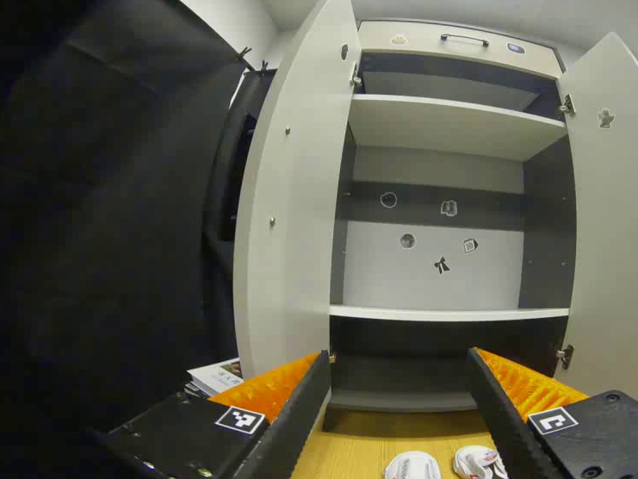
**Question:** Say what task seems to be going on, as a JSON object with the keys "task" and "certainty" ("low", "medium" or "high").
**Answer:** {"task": "using a two-fingered gripper at an open, empty cabinet, perhaps to put items in it or to open or close its doors", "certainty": "low"}

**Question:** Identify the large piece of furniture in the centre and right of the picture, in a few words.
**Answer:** A cabinet with open doors

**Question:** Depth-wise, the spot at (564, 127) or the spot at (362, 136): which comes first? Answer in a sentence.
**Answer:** The spot at (564, 127) is in front.

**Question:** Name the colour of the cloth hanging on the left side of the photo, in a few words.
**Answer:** Black

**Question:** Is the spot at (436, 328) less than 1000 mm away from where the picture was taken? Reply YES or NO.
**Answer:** YES

